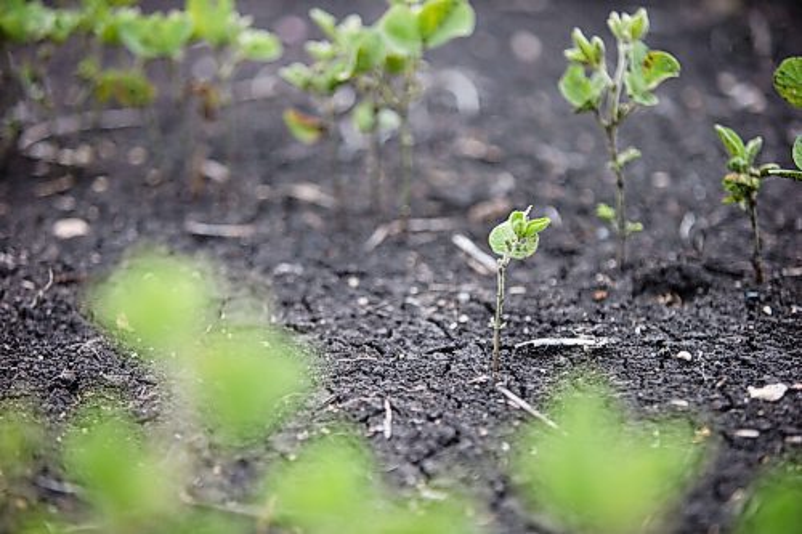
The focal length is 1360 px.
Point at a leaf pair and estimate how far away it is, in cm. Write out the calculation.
Position in the image: (517, 234)
Edge pixels: (493, 250), (547, 217)
Size in the image = sqrt((547 - 493)^2 + (250 - 217)^2) = 63 px
Physical size: about 3.1 cm
Distance = focal length * physical size / size in the image = 1360 * 3.1 / 63 = 66.9 cm
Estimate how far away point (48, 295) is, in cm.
78.0
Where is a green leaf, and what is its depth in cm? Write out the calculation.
Position in the image: (154, 302)
Edge pixels: (92, 305), (212, 300)
Size in the image = sqrt((212 - 92)^2 + (305 - 300)^2) = 120 px
Physical size: about 3.9 cm
Distance = focal length * physical size / size in the image = 1360 * 3.9 / 120 = 44.2 cm
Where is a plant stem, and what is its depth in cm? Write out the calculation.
Position in the image: (613, 151)
Edge pixels: (618, 44), (619, 268)
Size in the image = sqrt((619 - 618)^2 + (268 - 44)^2) = 224 px
Physical size: about 12.2 cm
Distance = focal length * physical size / size in the image = 1360 * 12.2 / 224 = 74.1 cm
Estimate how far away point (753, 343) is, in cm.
69.4
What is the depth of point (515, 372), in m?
0.690
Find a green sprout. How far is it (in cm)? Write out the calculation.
Position in the image: (615, 98)
Edge pixels: (615, 12), (618, 262)
Size in the image = sqrt((618 - 615)^2 + (262 - 12)^2) = 250 px
Physical size: about 13.3 cm
Distance = focal length * physical size / size in the image = 1360 * 13.3 / 250 = 72.4 cm
